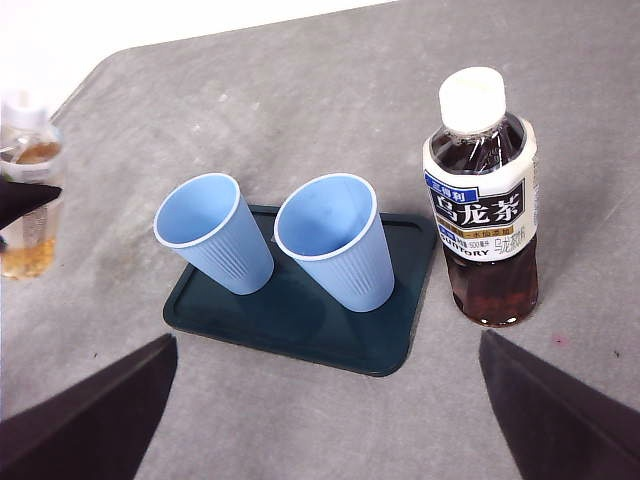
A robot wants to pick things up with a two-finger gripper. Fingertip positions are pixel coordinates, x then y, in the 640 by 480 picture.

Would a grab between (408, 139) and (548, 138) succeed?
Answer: Yes

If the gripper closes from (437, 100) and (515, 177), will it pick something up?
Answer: Yes

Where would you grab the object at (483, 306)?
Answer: [[418, 152], [537, 132]]

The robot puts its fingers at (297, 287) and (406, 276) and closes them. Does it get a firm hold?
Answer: No

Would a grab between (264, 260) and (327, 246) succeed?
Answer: Yes

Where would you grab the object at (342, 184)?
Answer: [[286, 278], [391, 258]]

